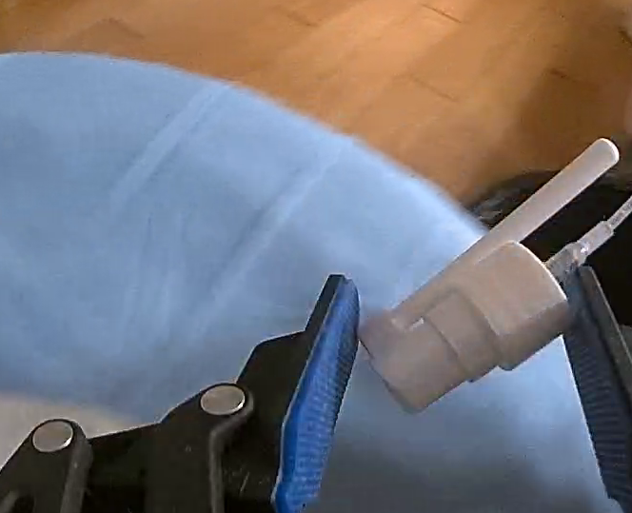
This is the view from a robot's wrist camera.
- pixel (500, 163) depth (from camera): 1076 mm
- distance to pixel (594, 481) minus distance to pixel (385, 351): 66 mm
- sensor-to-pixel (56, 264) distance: 225 mm
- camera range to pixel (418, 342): 117 mm
